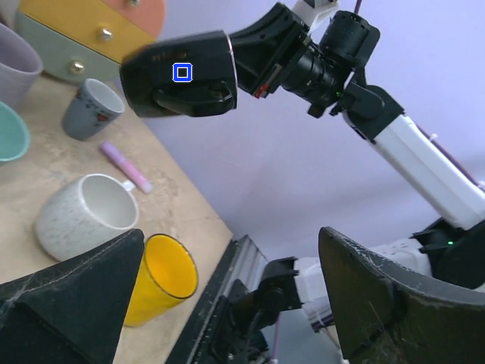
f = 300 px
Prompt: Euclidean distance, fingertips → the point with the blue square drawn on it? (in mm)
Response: 198 mm

